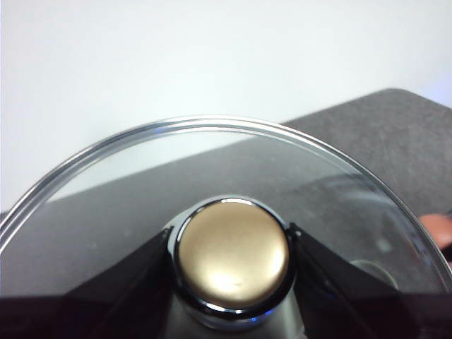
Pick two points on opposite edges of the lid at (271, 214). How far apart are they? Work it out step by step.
Real size: about 20.8 cm
Edge pixels: (17, 202), (418, 222)
Size in pixels = sqrt((418 - 17)^2 + (222 - 202)^2) = 401 px
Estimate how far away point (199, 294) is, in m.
0.089
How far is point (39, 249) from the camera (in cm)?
62.6
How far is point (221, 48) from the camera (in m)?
0.747
